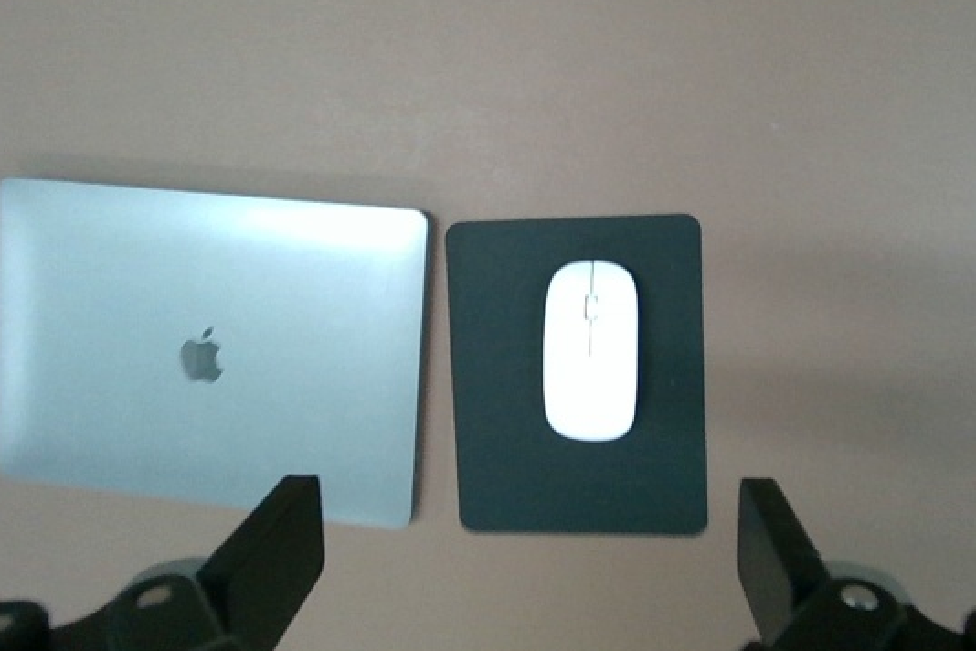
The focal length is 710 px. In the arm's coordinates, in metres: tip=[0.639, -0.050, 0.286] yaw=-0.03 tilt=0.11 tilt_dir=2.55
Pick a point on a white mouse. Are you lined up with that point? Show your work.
White mouse: pixel (591, 308)
Spot straight below the gripper: (600, 335)
Gap right in the image ~ -0.005 m
Gap up in the image ~ 0.017 m
Image right, in the arm's axes = (cos(yaw), sin(yaw)) = (cos(-0.03), sin(-0.03)) = (1.000, -0.030)
Image up, in the arm's axes = (-sin(yaw), cos(yaw)) = (0.030, 1.000)
Move = gap right * image right + gap up * image up = -0.005 * (1.000, -0.030) + 0.017 * (0.030, 1.000) = (-0.004, 0.017) m
Target = tip + move = (0.639, -0.050) + (-0.004, 0.017) = (0.635, -0.033) m
Distance to move = sqrt((-0.004)**2 + 0.017**2) = 0.017 m
Lined up (within 0.02 m)? 0.017 < 0.02, so yes
